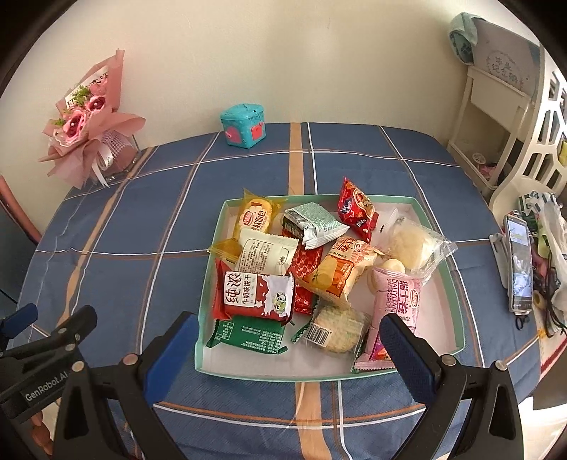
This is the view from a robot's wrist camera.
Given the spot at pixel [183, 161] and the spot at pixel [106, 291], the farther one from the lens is the spot at pixel [183, 161].
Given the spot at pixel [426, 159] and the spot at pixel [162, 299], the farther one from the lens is the spot at pixel [426, 159].
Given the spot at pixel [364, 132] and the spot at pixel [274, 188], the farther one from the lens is the spot at pixel [364, 132].
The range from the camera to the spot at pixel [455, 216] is 30.3 centimeters.
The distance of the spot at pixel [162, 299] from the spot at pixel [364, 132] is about 54.9 centimeters.
